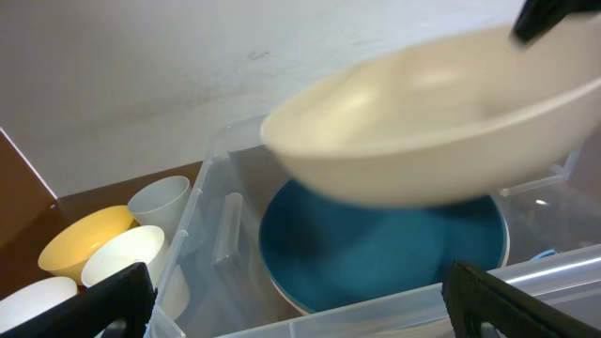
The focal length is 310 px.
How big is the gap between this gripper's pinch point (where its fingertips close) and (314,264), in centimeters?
19.2

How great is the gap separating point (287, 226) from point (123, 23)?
480mm

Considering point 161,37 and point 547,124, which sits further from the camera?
point 161,37

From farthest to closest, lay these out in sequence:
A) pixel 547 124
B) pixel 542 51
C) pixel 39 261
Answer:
pixel 39 261 > pixel 542 51 > pixel 547 124

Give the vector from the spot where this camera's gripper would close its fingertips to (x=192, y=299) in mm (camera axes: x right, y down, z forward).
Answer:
(-65, 45, 88)

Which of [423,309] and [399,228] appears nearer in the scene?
[423,309]

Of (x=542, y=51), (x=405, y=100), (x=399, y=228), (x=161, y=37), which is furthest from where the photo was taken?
(x=161, y=37)

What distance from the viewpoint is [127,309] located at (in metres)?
0.081

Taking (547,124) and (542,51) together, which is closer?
(547,124)

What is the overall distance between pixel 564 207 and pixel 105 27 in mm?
702

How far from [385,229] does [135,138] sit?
1.753ft

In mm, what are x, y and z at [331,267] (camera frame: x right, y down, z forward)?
(26, 88, 277)

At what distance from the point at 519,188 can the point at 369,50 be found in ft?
1.139

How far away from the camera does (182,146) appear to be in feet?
2.053

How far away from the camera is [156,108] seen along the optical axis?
587 mm

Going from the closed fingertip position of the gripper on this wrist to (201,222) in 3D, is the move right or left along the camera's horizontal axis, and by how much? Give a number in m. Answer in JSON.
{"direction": "left", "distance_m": 0.073}

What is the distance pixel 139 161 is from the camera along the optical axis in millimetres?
635

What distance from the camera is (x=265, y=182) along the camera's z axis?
1.245 ft

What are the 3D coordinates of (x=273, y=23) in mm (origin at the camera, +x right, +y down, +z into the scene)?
(-49, -257, 531)

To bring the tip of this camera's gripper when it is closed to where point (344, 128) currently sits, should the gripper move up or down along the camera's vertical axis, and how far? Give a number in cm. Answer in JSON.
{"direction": "up", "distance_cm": 7.0}

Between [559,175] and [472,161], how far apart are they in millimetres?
307

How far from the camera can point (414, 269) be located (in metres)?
0.257

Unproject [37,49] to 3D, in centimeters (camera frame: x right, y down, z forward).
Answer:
(-46.7, -21.3, 53.2)

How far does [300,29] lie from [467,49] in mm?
352

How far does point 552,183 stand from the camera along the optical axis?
336 mm

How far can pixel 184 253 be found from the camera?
7.39 inches

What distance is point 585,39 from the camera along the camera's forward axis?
187mm
